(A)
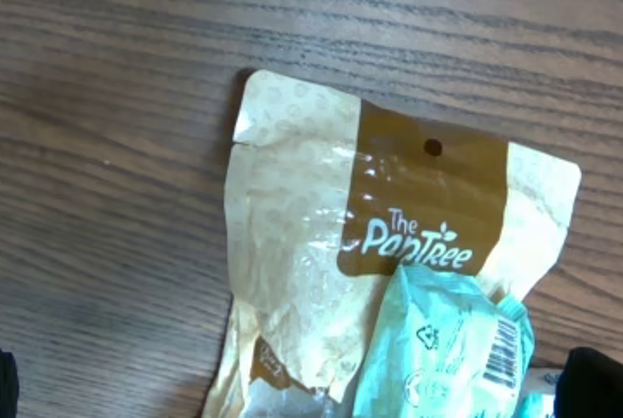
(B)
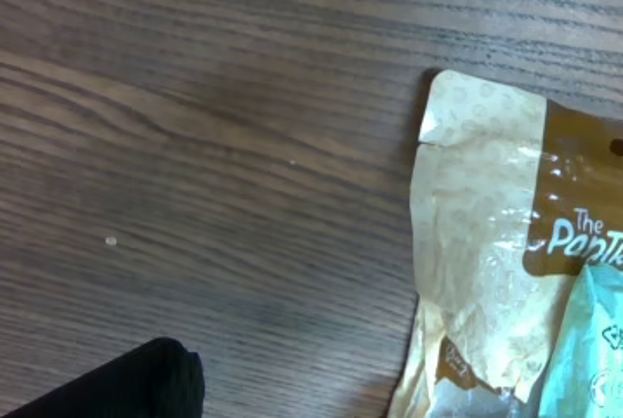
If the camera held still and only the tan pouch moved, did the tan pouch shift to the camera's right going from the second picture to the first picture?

no

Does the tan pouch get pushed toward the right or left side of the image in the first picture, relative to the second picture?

left

